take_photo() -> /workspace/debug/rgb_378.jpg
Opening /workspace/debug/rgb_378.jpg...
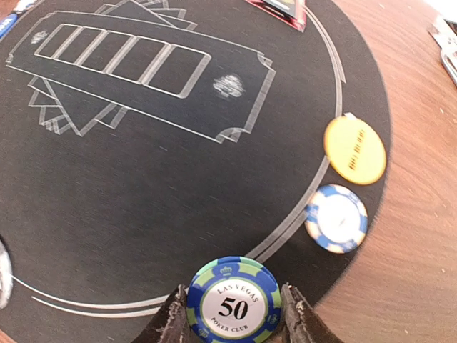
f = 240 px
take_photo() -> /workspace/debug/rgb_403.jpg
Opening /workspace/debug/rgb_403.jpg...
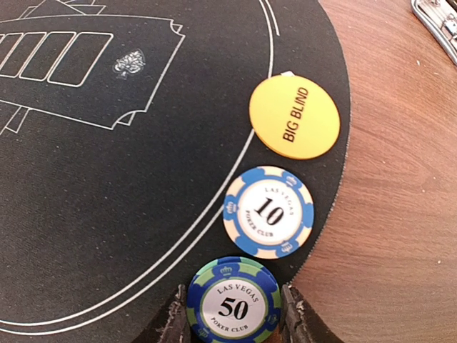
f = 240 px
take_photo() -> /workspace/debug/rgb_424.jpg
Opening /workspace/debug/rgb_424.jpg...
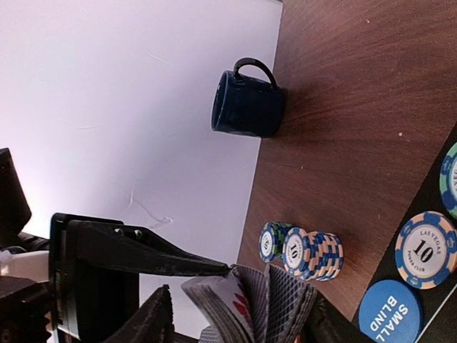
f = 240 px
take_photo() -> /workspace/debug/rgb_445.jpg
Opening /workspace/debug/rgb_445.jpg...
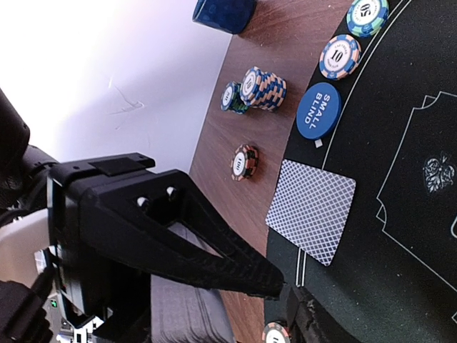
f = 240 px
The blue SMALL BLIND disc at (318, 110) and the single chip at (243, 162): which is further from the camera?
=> single chip
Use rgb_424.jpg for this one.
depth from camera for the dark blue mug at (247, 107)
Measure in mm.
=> 305
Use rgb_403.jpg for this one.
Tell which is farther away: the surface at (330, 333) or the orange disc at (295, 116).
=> orange disc at (295, 116)
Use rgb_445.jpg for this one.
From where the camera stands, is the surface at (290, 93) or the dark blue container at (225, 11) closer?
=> surface at (290, 93)
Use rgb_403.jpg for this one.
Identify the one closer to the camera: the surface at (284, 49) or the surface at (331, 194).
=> surface at (331, 194)
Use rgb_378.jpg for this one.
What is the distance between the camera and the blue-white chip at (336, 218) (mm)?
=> 134
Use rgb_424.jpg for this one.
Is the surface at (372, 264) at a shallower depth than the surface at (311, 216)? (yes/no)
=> yes
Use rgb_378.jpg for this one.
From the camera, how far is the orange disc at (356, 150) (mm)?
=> 152
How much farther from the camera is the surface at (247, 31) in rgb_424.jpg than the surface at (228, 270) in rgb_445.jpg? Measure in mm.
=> 347
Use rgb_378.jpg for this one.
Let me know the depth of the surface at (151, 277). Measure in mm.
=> 122
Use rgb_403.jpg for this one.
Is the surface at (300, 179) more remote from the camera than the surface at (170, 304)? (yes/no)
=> yes
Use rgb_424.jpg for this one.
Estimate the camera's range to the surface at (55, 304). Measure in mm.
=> 98
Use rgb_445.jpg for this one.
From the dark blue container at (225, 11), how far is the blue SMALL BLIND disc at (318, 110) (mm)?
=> 274
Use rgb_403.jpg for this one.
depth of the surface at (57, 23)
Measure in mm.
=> 136
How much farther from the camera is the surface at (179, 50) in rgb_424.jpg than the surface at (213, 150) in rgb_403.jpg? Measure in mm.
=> 297
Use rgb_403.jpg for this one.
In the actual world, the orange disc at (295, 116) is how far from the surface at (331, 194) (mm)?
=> 42
